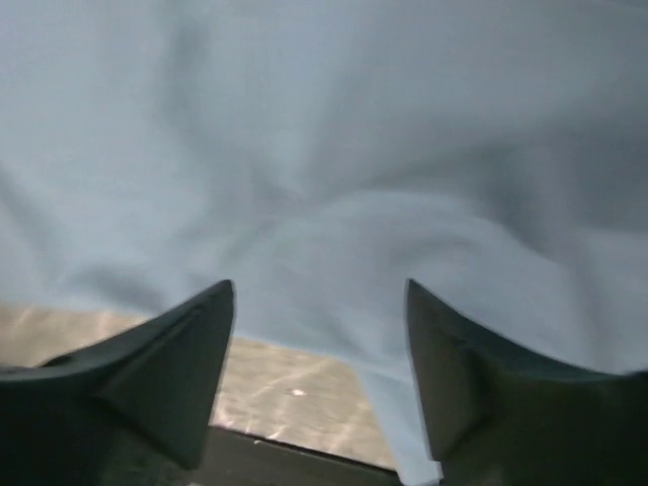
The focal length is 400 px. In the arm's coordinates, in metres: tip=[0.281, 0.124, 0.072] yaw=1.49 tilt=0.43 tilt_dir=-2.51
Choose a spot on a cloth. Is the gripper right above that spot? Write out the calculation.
Cloth: at (318, 154)
Going straight down, the gripper lands at: (357, 216)
Error right in the image ≈ -0.020 m
Error up in the image ≈ 0.031 m
Image right, in the arm's axes = (cos(yaw), sin(yaw)) = (cos(1.49), sin(1.49)) = (0.081, 0.997)
Image up, in the arm's axes = (-sin(yaw), cos(yaw)) = (-0.997, 0.081)
Move = error right * image right + error up * image up = -0.020 * (0.081, 0.997) + 0.031 * (-0.997, 0.081) = (-0.033, -0.017) m
New position = tip + move = (0.281, 0.124) + (-0.033, -0.017) = (0.248, 0.107) m
Length of the move = sqrt((-0.033)^2 + (-0.017)^2) = 0.037 m
Lined up (within 0.02 m)? 0.037 >= 0.02, so no
